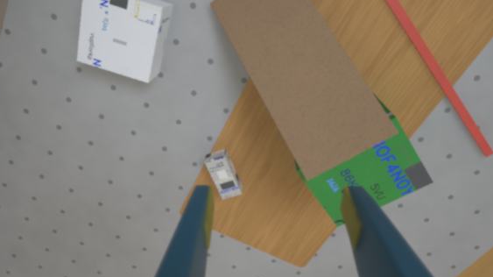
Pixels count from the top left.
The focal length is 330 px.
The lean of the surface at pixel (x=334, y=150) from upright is 55 deg.
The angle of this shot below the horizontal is 64 deg.
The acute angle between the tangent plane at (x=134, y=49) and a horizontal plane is 0 deg.
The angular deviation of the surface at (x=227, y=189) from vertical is 90 deg.
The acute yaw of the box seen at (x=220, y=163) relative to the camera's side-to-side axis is 69 deg.
